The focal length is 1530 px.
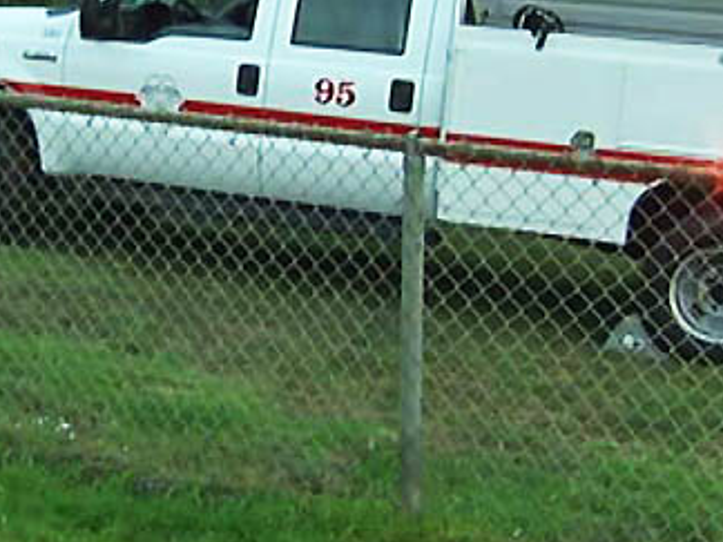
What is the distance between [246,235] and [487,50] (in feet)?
6.88

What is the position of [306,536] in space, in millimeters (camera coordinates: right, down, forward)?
(-159, 771, 4439)

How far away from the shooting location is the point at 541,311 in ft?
28.6

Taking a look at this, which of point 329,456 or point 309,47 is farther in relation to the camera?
point 309,47

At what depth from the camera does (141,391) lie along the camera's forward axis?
19.1 ft

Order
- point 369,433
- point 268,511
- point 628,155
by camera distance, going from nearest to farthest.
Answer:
point 268,511 < point 369,433 < point 628,155

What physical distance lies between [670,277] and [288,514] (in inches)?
152

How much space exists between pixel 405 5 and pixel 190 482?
170 inches

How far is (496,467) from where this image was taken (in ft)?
17.6

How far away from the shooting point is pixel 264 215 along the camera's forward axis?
870 centimetres

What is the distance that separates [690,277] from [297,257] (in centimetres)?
248

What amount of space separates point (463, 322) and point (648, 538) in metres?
3.57

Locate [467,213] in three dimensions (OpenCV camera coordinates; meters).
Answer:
(0.55, -0.30, 7.96)

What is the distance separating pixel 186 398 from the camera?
5.81 metres

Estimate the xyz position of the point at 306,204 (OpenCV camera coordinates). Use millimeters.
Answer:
(-309, -378, 8618)

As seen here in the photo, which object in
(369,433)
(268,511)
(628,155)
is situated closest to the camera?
(268,511)

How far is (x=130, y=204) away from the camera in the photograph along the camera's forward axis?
29.9ft

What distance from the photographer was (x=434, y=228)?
833cm

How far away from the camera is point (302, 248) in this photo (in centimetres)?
933

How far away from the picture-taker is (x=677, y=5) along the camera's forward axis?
8.25 m

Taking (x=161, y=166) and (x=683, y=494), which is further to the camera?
(x=161, y=166)

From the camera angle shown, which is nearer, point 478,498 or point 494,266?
point 478,498

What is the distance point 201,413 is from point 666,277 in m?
3.21
